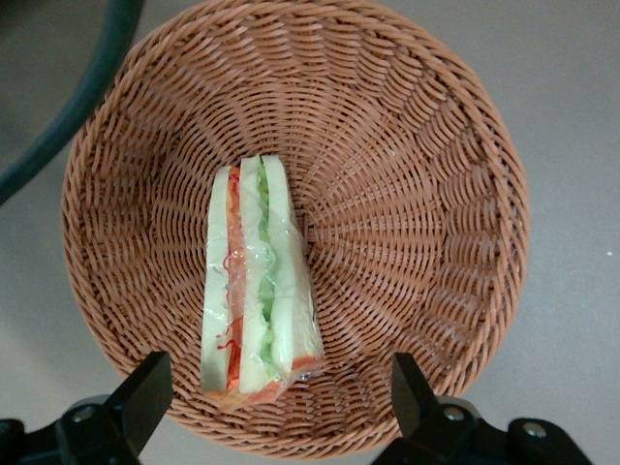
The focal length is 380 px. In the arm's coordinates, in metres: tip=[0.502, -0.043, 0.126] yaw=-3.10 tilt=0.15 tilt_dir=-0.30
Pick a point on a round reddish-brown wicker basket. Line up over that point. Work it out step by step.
Round reddish-brown wicker basket: at (426, 193)
Going straight down, the gripper lands at: (289, 347)
Gap right in the image ≈ 0.076 m
Gap up in the image ≈ 0.070 m
Image right, in the arm's axes = (cos(yaw), sin(yaw)) = (cos(-3.10), sin(-3.10)) = (-0.999, -0.042)
Image up, in the arm's axes = (-sin(yaw), cos(yaw)) = (0.042, -0.999)
Move = gap right * image right + gap up * image up = 0.076 * (-0.999, -0.042) + 0.070 * (0.042, -0.999) = (-0.073, -0.073) m
Goal = tip + move = (0.502, -0.043) + (-0.073, -0.073) = (0.429, -0.116) m
Distance to move = sqrt((-0.073)^2 + (-0.073)^2) = 0.103 m
Lined up before the move (within 0.02 m)? 0.103 >= 0.02, so no
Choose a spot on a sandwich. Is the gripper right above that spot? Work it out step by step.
Sandwich: at (257, 291)
Going straight down, the gripper lands at: (289, 347)
Gap right in the image ≈ -0.019 m
Gap up in the image ≈ 0.022 m
Image right, in the arm's axes = (cos(yaw), sin(yaw)) = (cos(-3.10), sin(-3.10)) = (-0.999, -0.042)
Image up, in the arm's axes = (-sin(yaw), cos(yaw)) = (0.042, -0.999)
Move = gap right * image right + gap up * image up = -0.019 * (-0.999, -0.042) + 0.022 * (0.042, -0.999) = (0.020, -0.021) m
Goal = tip + move = (0.502, -0.043) + (0.020, -0.021) = (0.522, -0.064) m
Distance to move = sqrt(0.020^2 + (-0.021)^2) = 0.029 m
Lined up (within 0.02 m)? 0.029 >= 0.02, so no
